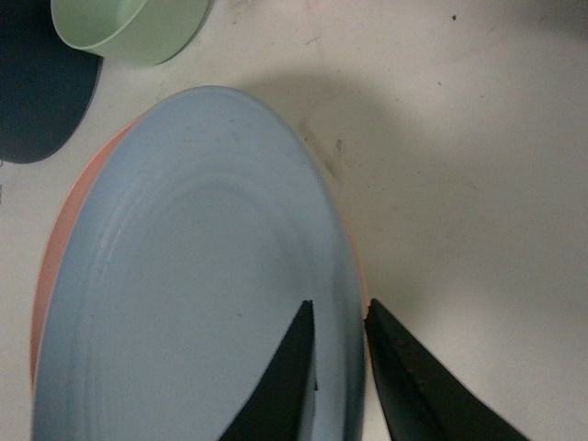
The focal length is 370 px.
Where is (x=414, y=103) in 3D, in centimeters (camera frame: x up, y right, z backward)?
(5.6, 5.5, -16.6)

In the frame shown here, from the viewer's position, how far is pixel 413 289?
156mm

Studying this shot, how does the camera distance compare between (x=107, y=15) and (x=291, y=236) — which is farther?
(x=107, y=15)

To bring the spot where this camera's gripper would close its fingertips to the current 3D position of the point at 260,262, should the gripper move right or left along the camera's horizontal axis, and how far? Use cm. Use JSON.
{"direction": "left", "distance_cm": 2.2}

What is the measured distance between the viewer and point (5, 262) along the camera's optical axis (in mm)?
330

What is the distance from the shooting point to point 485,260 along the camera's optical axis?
0.143 metres

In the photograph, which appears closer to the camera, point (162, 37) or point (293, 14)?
point (293, 14)

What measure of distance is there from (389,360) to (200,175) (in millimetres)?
125

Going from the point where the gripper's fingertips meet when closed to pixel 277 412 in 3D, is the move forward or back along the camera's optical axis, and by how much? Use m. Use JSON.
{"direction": "back", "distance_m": 0.038}

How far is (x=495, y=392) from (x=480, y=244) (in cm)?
5.6

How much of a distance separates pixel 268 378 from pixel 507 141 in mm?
131

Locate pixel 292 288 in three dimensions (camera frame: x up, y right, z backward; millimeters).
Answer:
(-24, -1, -138)

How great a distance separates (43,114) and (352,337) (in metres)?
0.287

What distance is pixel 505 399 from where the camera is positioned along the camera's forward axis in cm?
13.5

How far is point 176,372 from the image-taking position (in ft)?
0.539

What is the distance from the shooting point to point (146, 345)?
18.0 centimetres

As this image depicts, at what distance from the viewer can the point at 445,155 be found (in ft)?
0.512

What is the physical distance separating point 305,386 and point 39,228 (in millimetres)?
327

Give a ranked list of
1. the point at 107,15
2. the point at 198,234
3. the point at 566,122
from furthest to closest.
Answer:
the point at 107,15 → the point at 198,234 → the point at 566,122

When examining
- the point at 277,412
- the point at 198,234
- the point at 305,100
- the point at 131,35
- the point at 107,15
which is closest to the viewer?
the point at 277,412

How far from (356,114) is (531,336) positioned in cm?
12.0

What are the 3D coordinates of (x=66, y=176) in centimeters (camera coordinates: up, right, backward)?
(4.0, -18.7, -29.8)

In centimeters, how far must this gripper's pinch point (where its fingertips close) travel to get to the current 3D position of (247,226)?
6.4

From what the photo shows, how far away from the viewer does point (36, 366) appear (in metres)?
0.199

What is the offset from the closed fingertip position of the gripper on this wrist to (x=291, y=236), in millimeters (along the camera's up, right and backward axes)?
(18, -9, -41)

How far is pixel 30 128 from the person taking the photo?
0.269 meters
